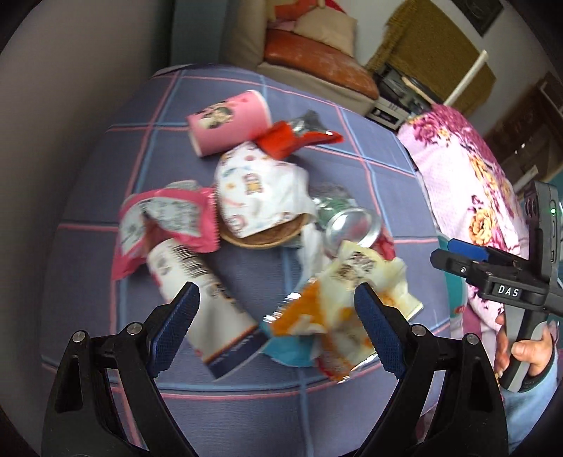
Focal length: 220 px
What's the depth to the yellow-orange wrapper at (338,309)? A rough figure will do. 12 centimeters
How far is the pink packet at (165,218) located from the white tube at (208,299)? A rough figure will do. 7 centimeters
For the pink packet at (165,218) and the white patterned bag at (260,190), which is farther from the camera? the white patterned bag
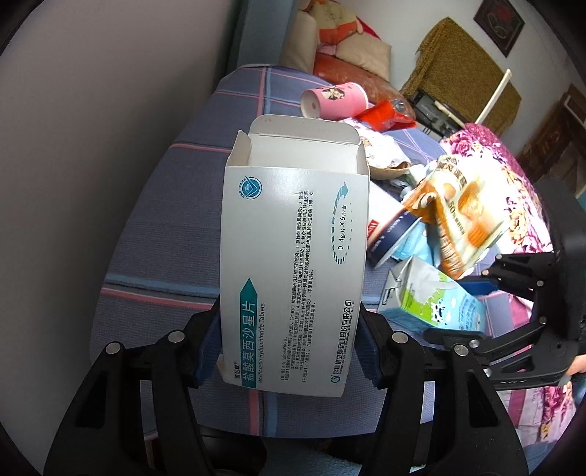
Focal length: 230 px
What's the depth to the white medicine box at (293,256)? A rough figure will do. 9 centimeters
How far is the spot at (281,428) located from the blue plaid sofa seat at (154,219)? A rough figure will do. 18 centimeters
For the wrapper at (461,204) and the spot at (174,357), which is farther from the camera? the wrapper at (461,204)
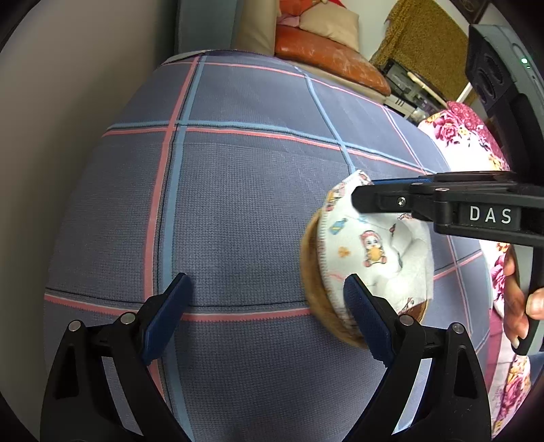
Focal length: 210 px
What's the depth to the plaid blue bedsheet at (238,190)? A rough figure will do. 15 centimeters
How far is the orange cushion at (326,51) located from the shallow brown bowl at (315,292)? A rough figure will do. 102 centimeters
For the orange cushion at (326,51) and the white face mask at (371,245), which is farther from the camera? the orange cushion
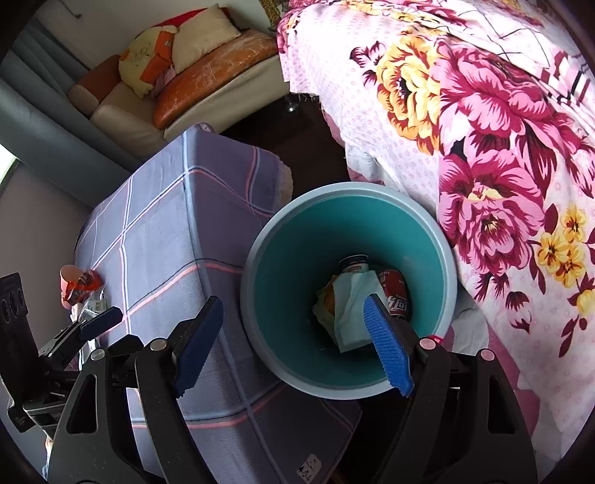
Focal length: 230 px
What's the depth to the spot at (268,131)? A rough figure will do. 107 centimeters
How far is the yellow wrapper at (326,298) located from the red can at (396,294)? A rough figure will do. 12 centimeters
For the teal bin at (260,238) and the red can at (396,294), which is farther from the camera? the red can
